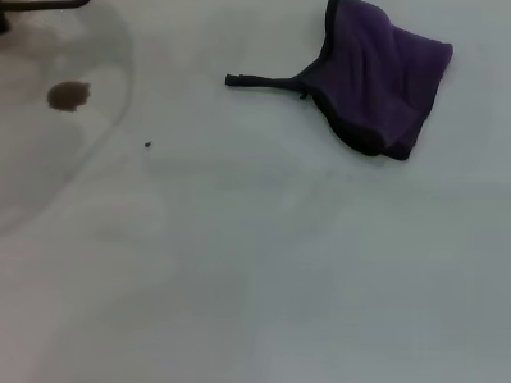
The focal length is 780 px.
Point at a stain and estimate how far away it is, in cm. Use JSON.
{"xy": [71, 94], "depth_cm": 61.7}
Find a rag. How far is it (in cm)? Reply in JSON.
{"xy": [379, 78], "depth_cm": 61.0}
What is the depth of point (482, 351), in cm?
50.1
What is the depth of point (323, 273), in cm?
53.2
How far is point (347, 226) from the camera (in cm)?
55.1
